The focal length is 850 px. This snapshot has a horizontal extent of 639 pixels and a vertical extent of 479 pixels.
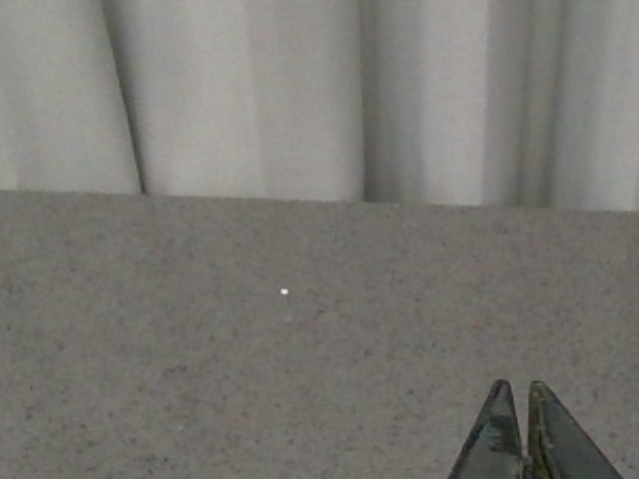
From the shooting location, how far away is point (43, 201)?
27.24 inches

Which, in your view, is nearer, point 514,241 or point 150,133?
point 514,241

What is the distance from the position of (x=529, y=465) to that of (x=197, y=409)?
42.6 cm

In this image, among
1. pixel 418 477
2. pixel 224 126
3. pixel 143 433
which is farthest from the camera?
pixel 224 126

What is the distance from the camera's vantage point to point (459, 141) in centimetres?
64.1

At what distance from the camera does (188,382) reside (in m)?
0.512

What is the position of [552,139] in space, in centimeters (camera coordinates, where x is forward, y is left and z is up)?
(66.5, -18.8, 8.1)

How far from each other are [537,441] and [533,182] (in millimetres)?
622

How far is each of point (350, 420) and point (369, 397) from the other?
0.066 ft

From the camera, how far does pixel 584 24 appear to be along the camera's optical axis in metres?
0.598

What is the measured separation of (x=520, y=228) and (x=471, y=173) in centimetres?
6.1

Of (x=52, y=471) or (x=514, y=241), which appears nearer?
(x=52, y=471)

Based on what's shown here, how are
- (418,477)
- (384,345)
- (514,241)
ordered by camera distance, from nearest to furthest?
(418,477), (384,345), (514,241)

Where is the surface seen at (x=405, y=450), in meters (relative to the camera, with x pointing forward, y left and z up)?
(0.455, -0.047, -0.113)

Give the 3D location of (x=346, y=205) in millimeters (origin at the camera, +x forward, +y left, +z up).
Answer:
(661, -22, 27)

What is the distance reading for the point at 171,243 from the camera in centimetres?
63.3

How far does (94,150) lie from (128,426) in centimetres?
26.3

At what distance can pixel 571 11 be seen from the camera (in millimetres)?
601

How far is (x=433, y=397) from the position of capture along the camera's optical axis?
48.6cm

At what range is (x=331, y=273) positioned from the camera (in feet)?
1.939

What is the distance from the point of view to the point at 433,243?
61.4cm

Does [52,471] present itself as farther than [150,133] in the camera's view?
No

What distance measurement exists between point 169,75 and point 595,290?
34.3 cm
